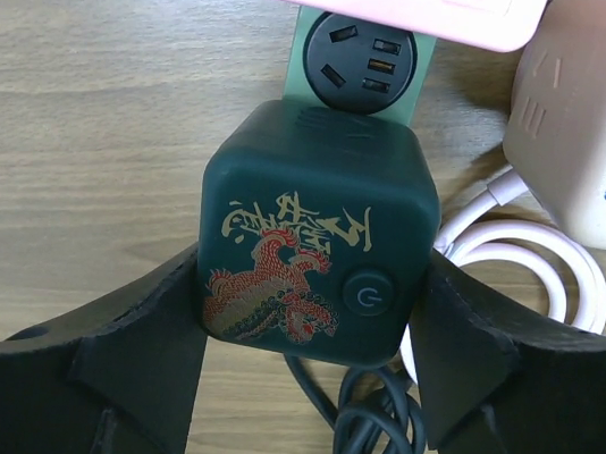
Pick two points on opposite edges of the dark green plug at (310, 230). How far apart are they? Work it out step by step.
Actual span ≈ 5.3 cm
Opposite edges: (203, 208), (428, 256)
Span in pixels = √((428 − 203)² + (256 − 208)²) = 230 px
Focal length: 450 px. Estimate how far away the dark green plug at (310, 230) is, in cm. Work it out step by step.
Depth = focal length × actual span ÷ span in pixels = 450 × 5.3 ÷ 230 = 10.4 cm
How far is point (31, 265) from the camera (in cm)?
22.7
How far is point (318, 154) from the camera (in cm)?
10.5
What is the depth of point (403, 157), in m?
0.116
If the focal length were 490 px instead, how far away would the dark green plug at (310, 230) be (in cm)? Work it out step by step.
Depth = focal length × actual span ÷ span in pixels = 490 × 5.3 ÷ 230 = 11.3 cm
